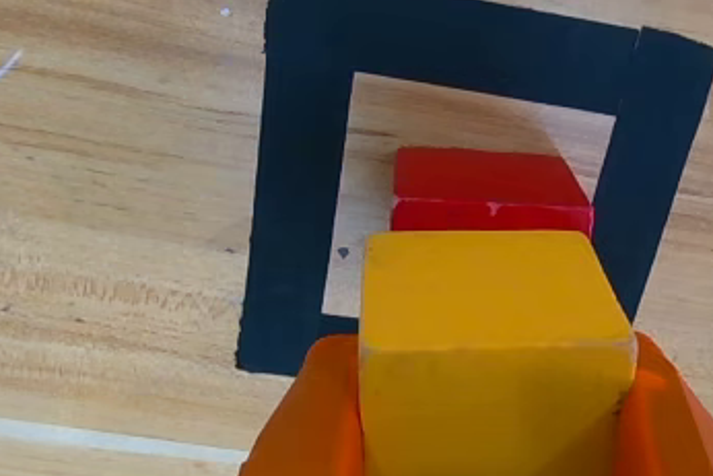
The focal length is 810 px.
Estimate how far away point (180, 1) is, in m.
0.18
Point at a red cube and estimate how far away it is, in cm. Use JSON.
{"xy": [444, 188], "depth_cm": 16.4}
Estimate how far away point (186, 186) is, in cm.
19.4
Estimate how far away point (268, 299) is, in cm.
20.8
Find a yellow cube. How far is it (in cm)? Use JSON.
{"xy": [495, 332], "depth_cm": 11.3}
